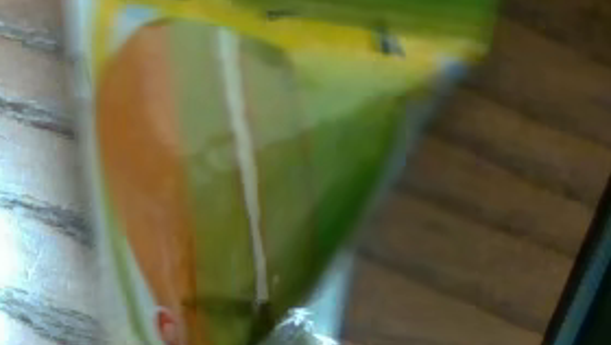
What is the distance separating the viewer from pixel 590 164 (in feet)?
0.42

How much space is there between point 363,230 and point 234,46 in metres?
0.04

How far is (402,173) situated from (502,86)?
0.02 meters

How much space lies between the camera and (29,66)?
0.10 m

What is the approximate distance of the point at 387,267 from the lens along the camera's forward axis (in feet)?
0.41

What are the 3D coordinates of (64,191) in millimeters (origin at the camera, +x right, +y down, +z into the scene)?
(-39, 3, 110)

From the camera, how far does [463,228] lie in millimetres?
127

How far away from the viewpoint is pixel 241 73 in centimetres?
9.5

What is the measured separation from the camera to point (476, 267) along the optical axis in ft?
0.42

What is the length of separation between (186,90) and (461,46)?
0.05m

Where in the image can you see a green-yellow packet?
(249,140)

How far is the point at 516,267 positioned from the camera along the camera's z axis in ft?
0.43

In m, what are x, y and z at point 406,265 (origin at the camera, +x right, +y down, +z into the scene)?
(0.017, 0.016, 0.127)

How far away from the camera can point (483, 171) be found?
0.407 feet

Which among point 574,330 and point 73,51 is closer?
point 73,51
